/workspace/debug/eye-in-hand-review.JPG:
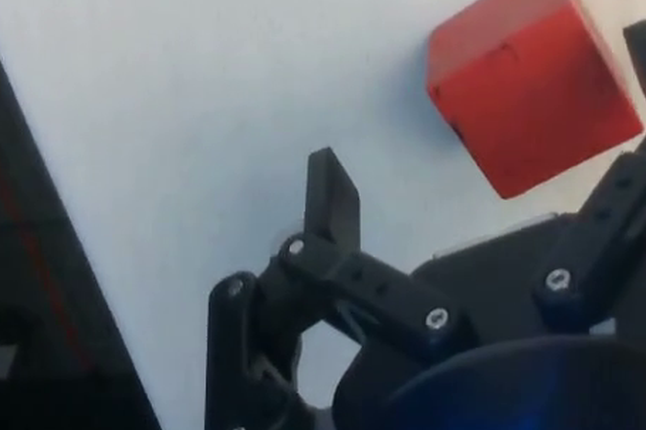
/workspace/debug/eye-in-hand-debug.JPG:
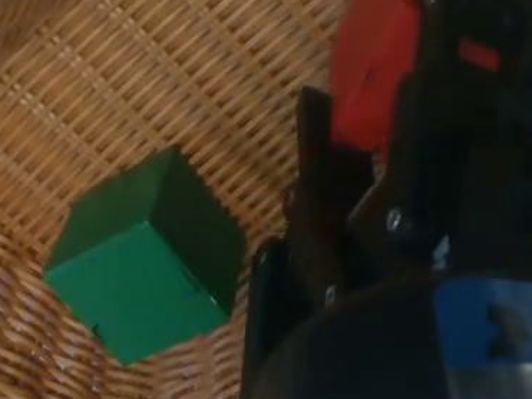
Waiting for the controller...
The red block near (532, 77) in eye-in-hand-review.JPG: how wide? 5 cm
